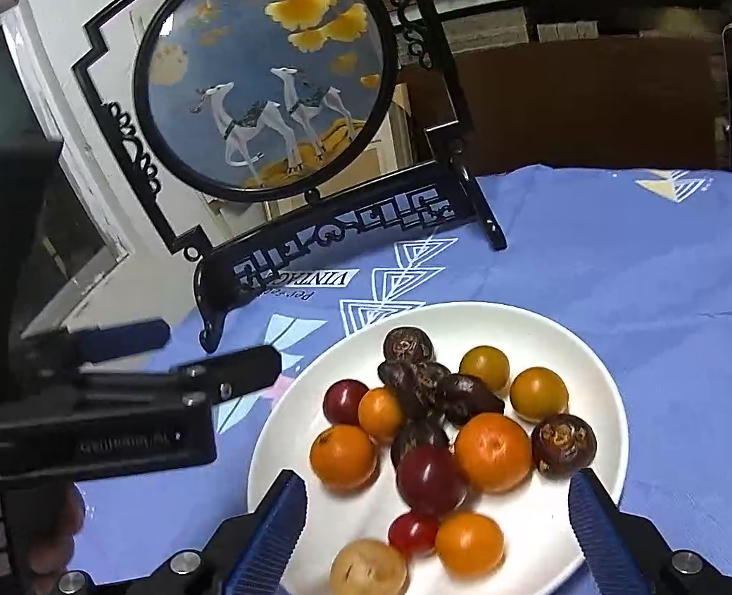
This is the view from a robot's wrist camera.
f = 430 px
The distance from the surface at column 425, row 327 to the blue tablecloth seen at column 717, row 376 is 0.234 meters.
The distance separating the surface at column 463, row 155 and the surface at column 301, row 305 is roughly 0.258 meters.
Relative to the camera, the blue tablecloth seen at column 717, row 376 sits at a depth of 0.224 meters.
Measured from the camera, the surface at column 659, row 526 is 0.174 meters away.
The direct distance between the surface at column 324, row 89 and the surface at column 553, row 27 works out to 0.823 meters.
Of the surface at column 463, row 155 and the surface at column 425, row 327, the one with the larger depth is the surface at column 463, row 155.
